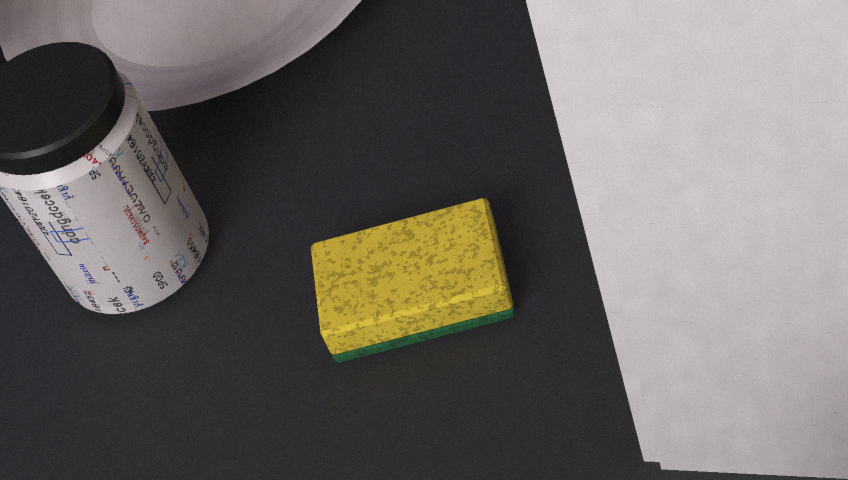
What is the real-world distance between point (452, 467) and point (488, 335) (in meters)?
0.070

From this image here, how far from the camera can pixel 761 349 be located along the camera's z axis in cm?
55.9

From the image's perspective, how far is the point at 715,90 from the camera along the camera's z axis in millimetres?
457

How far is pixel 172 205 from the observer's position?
0.741 metres

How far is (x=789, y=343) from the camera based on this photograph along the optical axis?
553mm

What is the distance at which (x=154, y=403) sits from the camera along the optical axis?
2.396 ft

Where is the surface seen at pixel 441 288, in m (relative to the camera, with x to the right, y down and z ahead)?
(0.008, 0.022, 0.700)

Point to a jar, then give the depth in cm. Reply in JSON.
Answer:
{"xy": [95, 180], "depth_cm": 69.5}

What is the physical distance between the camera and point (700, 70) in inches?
17.77

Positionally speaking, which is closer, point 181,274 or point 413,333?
point 413,333

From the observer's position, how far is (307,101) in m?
0.835

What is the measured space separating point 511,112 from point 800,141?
335mm

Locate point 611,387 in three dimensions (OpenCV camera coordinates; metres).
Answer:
(0.083, 0.065, 0.674)

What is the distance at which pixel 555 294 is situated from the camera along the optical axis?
2.341ft

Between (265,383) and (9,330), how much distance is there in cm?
15.1

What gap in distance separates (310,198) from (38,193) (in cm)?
15.1

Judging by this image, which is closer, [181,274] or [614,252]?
[614,252]

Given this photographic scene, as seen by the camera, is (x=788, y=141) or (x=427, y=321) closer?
(x=788, y=141)
